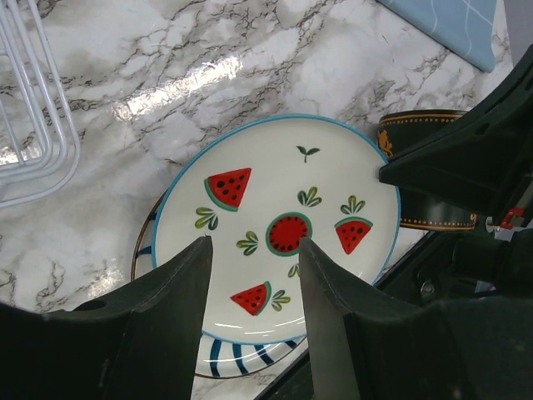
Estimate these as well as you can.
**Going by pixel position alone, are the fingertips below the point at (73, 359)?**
Nope

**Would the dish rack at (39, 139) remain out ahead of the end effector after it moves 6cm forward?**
Yep

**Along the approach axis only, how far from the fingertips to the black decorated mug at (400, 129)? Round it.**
18cm

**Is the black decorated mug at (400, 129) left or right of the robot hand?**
Right

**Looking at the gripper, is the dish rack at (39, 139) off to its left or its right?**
Left

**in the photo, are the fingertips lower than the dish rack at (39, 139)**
Yep

